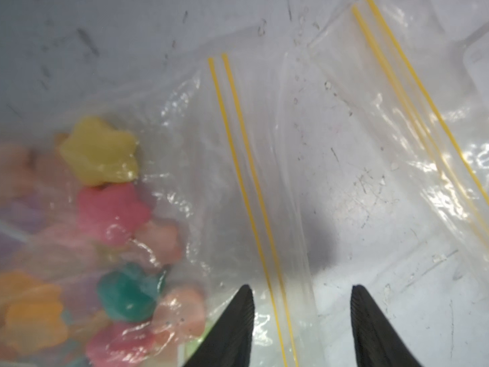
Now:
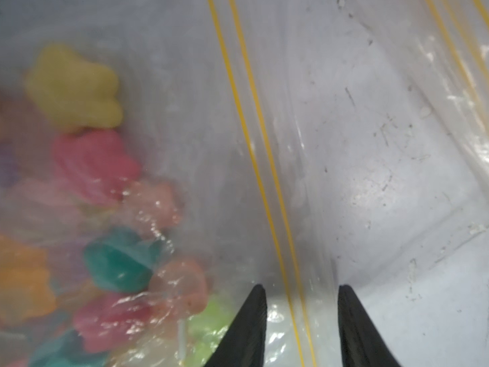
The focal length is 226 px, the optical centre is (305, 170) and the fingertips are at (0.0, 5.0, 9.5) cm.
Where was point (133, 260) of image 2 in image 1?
[141, 292]
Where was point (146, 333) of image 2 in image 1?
[149, 359]
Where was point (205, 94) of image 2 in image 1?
[210, 152]
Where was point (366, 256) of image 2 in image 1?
[348, 283]
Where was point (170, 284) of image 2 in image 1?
[172, 313]
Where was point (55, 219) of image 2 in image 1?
[74, 259]
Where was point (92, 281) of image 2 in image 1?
[104, 312]
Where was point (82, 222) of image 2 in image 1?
[97, 261]
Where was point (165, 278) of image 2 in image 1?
[168, 308]
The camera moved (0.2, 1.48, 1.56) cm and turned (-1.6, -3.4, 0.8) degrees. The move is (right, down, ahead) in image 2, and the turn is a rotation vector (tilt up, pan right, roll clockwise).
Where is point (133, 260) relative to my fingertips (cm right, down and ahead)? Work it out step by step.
In image 1: (141, 292)
Lens distortion: small
Without the rotation = (141, 292) rotated by (1.6, 3.4, -0.8) degrees = (164, 281)
Disparity in x = 164 − 133 = 31 px
Pixels from centre = 164 − 305 = -141 px
Depth = (focal length × move right − pixels from centre × move ahead) / disparity = (226 × 0.2 − (-141) × 1.56) / 31 = (45.2 − (-219.96)) / 31 = 265.16 / 31 = 8.6 cm
Right of the camera ≈ -6.6 cm
Down from the camera ≈ 3.2 cm
From the fingertips = (right, down, depth) − fingertips = (-6.6, 3.2, 8.6) − (0.0, 5.0, 9.5) = (-6.6, -1.8, -0.9) cm
If I closed now, would that point be between the fingertips? no
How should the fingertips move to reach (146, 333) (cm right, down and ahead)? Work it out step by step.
In image 1: (149, 359)
Lens distortion: small
Without the rotation = (149, 359) rotated by (1.6, 3.4, -0.8) degrees = (174, 344)
Disparity in x = 174 − 146 = 28 px
Pixels from centre = 174 − 305 = -131 px
Depth = (focal length × move right − pixels from centre × move ahead) / disparity = (226 × 0.2 − (-131) × 1.56) / 28 = (45.2 − (-204.36)) / 28 = 249.56 / 28 = 8.9 cm
Right of the camera ≈ -6.3 cm
Down from the camera ≈ 6.0 cm
From the fingertips = (right, down, depth) − fingertips = (-6.3, 6.0, 8.9) − (0.0, 5.0, 9.5) = (-6.3, 1.0, -0.6) cm
If I closed now, would that point be between the fingertips? no
